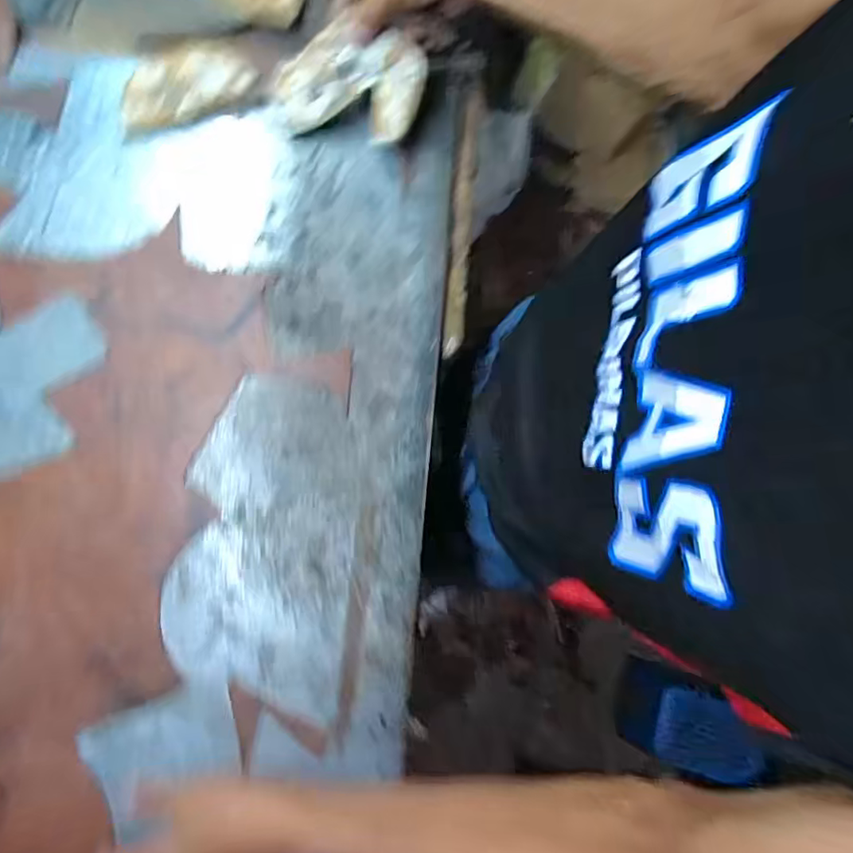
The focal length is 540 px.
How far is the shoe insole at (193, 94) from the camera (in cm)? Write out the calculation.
Edges: (123, 108), (263, 74)
True size ≈ 15.4 cm
Size in the image = √((263 - 123)² + (108 - 74)²) = 144 px
Depth = focal length × true size / size in the image = 540 × 15.4 / 144 = 57.8 cm
